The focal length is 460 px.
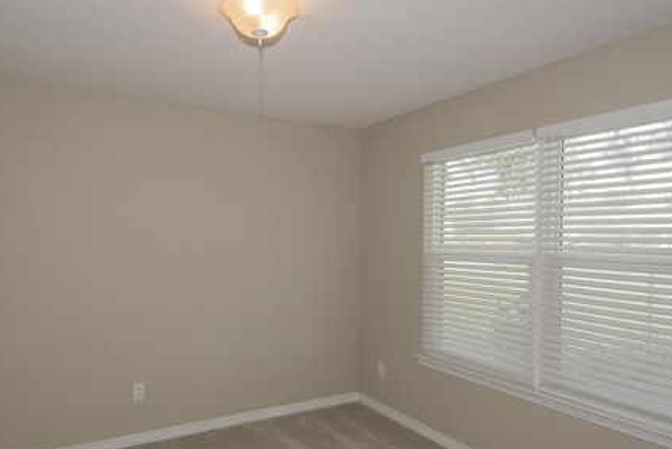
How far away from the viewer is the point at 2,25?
2.14 m

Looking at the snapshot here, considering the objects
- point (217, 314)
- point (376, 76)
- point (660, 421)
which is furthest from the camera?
point (217, 314)

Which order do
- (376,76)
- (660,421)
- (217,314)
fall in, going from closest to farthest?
(660,421)
(376,76)
(217,314)

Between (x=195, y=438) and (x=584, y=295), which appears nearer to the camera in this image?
(x=584, y=295)

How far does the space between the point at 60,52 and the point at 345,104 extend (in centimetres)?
192

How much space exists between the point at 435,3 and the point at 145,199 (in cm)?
231

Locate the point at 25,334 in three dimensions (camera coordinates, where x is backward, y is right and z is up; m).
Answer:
(-2.82, -2.01, -0.71)

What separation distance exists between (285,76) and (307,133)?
3.71ft

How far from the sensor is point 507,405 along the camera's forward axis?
292 cm

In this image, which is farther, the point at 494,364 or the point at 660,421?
the point at 494,364

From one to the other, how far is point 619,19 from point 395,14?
1.04 meters

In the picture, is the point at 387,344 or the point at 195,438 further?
the point at 387,344

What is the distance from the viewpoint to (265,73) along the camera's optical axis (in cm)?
285

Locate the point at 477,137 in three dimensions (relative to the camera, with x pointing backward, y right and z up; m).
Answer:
(-3.19, 0.94, 0.58)

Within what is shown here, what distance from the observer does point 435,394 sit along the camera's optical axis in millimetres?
3439

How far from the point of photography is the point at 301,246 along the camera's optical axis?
3.98 metres

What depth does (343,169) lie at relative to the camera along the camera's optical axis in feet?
13.9

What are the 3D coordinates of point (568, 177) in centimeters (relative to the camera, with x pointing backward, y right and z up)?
(-267, 129, 26)

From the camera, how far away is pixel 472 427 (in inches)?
123

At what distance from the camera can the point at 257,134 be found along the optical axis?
3.77 metres

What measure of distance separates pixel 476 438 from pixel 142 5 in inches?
126

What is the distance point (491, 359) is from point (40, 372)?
2.97 meters

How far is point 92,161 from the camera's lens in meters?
3.06
